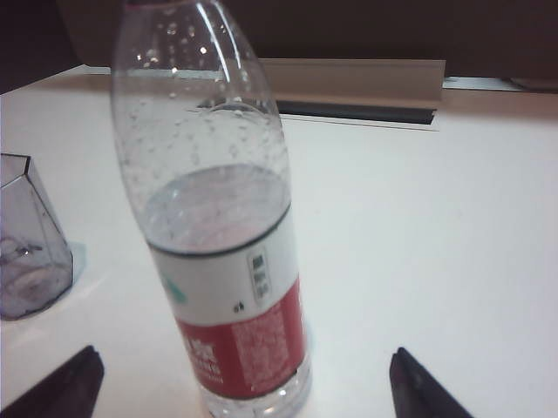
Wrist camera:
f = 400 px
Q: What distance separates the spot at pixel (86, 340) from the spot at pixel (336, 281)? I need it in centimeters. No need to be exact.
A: about 18 cm
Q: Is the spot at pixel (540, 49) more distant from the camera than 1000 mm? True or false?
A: false
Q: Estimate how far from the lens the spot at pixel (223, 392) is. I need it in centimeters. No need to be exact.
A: about 19 cm
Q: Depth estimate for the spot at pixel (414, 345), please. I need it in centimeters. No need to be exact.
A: about 24 cm
